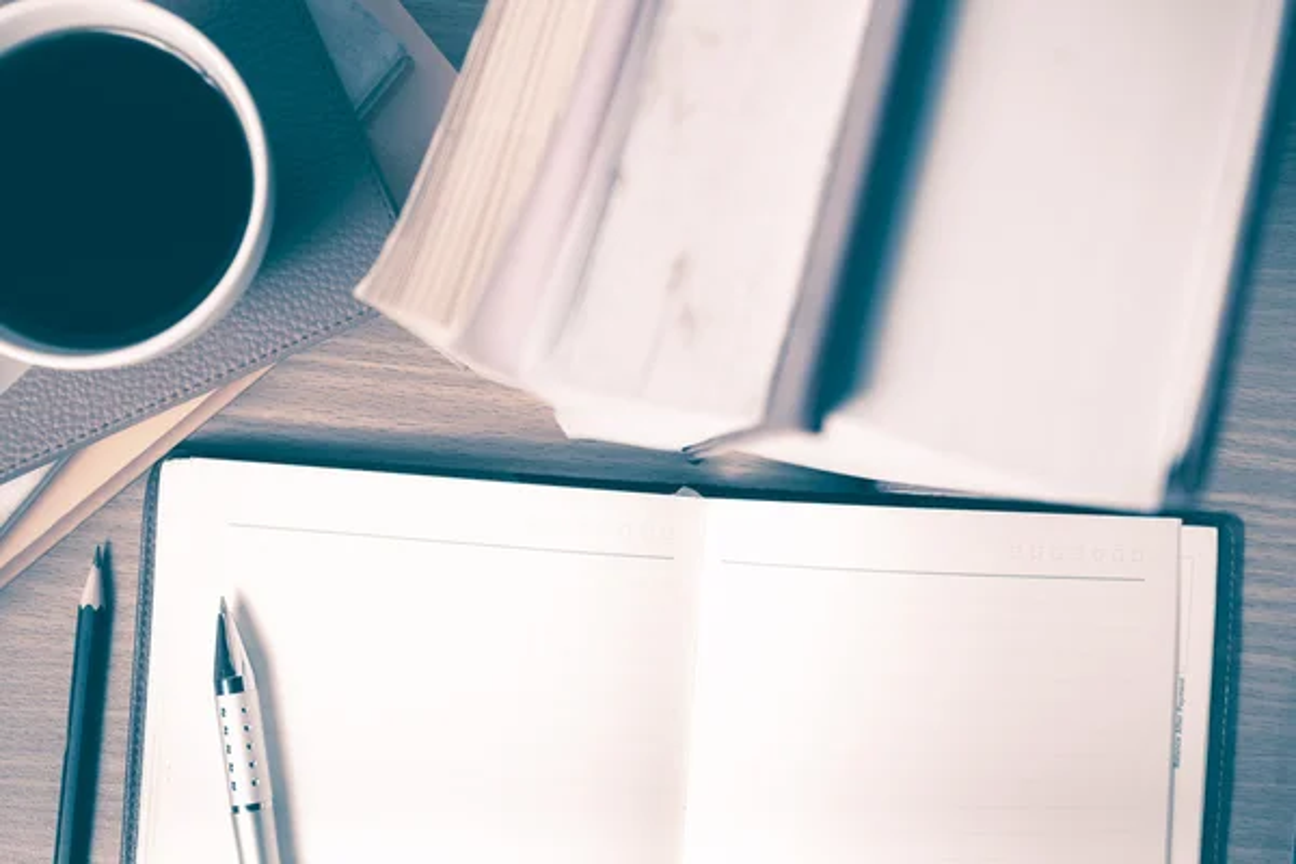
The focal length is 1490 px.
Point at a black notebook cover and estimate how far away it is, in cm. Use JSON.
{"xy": [1219, 670], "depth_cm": 40.9}
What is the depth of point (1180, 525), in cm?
40.2
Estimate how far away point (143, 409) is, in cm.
38.0
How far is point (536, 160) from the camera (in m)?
0.287
